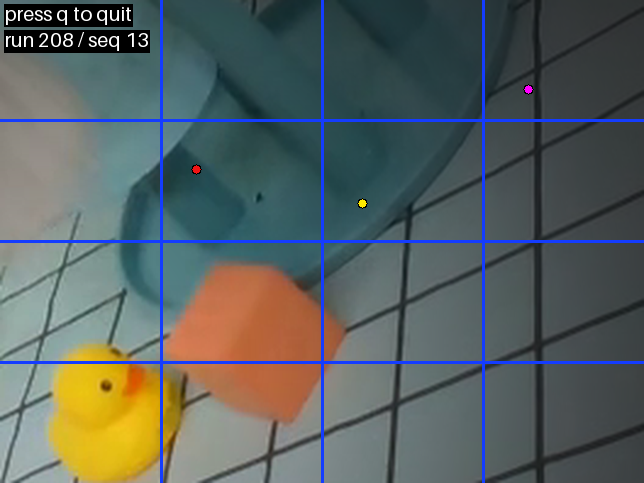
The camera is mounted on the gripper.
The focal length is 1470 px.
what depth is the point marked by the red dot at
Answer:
56.9 centimeters
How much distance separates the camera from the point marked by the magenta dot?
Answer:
50.7 centimeters
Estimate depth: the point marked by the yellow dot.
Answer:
52.2 centimeters
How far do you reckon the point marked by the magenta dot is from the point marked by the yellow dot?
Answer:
6.8 centimeters
